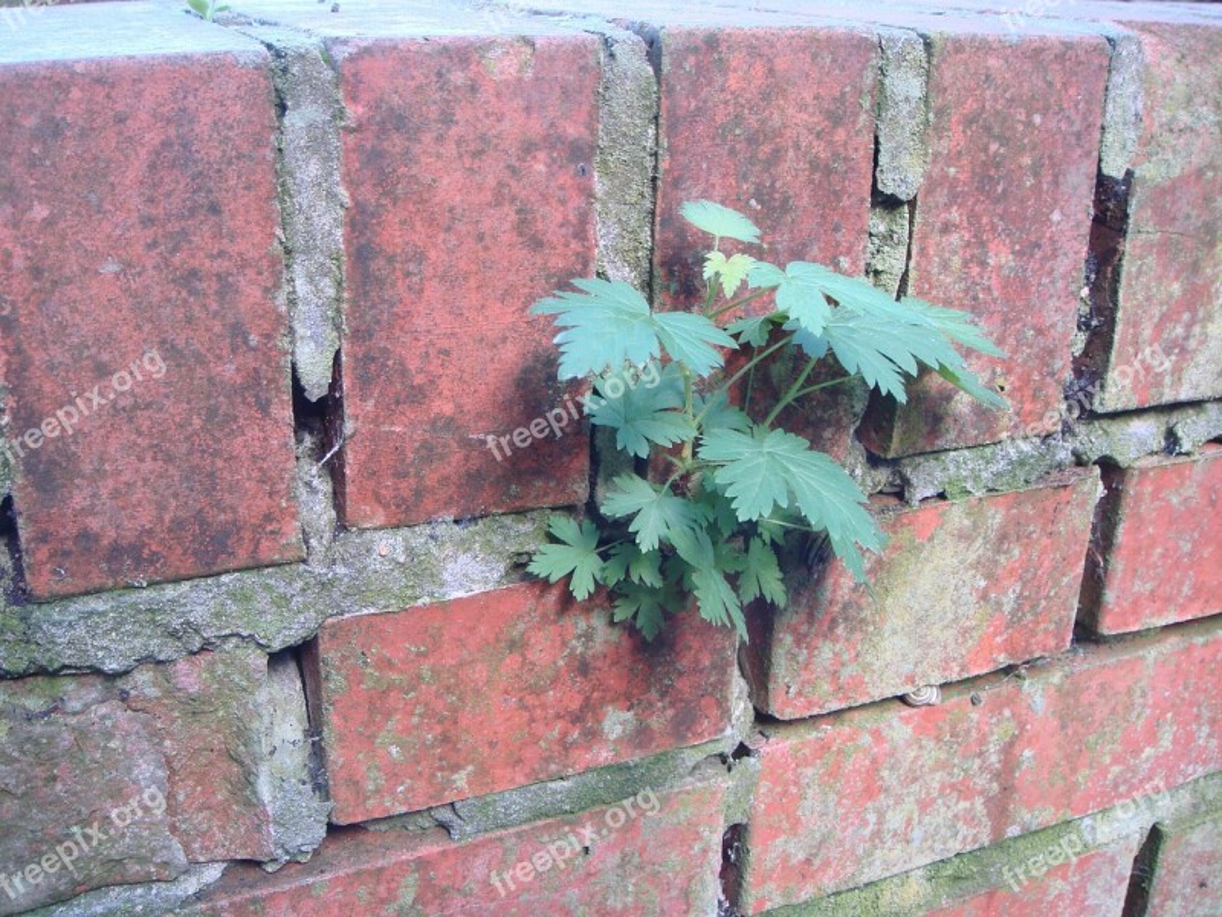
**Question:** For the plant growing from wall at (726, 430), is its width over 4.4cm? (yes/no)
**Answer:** Yes

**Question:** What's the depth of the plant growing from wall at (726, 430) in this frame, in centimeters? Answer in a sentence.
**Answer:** The camera sees the plant growing from wall at (726, 430) at a depth of 40.2cm.

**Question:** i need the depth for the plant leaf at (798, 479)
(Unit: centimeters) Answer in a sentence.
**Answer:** In this image, the depth of the plant leaf at (798, 479) is roughly 39.1cm.

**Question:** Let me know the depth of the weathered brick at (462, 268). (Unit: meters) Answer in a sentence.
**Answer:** The weathered brick at (462, 268) lies at roughly 0.390m from the camera.

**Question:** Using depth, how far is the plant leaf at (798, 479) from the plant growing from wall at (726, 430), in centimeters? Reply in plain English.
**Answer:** Straight-line distance, the plant leaf at (798, 479) to the plant growing from wall at (726, 430): 2.2cm.

